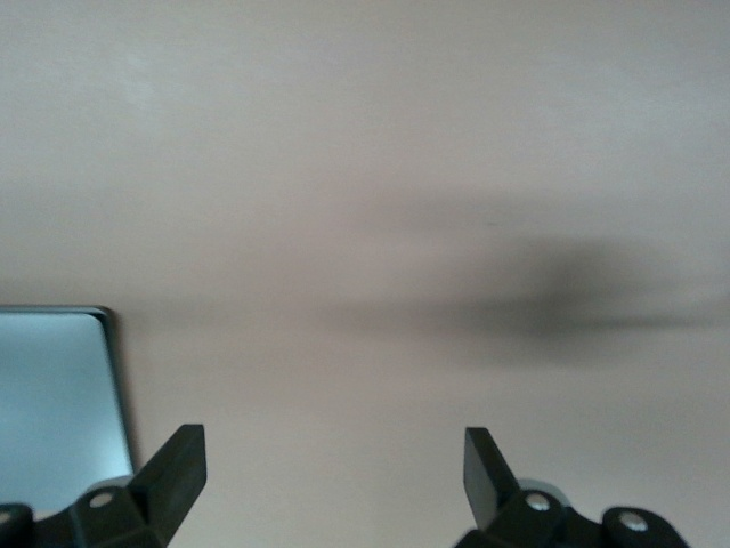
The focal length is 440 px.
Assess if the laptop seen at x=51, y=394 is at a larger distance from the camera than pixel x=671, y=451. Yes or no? No
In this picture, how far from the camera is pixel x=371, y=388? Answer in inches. Its depth is about 16.4 inches.
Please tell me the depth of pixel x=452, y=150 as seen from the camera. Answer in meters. 0.357 meters or so.
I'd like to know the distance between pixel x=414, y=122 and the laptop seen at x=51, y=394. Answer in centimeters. Best guess: 39.7 centimeters.
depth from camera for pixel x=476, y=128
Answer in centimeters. Approximately 35.3 centimeters.
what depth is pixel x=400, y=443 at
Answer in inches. Looks like 17.2 inches.
